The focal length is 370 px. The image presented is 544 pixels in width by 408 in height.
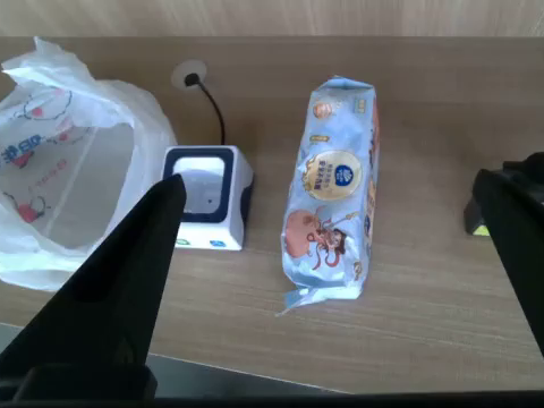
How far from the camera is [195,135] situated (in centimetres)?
56.3

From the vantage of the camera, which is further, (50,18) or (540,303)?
(50,18)

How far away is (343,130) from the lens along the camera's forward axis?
1.293 ft

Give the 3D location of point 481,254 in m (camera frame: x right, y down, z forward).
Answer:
(0.244, 0.059, 0.413)

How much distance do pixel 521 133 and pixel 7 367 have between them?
562 mm

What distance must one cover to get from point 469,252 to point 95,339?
43.5cm

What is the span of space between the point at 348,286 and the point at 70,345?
0.287m

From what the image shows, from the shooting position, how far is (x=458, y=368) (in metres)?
0.369

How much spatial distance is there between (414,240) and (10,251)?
465mm

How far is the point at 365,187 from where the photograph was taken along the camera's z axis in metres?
0.367

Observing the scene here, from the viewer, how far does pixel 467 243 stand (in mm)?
421

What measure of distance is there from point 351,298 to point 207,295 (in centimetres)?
17.4

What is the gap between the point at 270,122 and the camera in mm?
551

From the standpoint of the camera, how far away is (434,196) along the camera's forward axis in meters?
0.453

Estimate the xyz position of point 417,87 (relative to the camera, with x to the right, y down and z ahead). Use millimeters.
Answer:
(213, -170, 526)

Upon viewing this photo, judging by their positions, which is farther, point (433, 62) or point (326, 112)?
point (433, 62)

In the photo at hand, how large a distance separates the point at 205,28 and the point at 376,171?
370 mm

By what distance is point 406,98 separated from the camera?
52.3 cm

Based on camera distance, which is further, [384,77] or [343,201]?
[384,77]

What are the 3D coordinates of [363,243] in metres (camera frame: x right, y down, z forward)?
(0.088, 0.037, 0.351)

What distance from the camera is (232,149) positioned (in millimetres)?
451

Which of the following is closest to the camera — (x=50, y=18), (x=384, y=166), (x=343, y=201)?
(x=343, y=201)

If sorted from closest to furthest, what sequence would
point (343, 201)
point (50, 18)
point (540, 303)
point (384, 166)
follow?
point (540, 303) < point (343, 201) < point (384, 166) < point (50, 18)
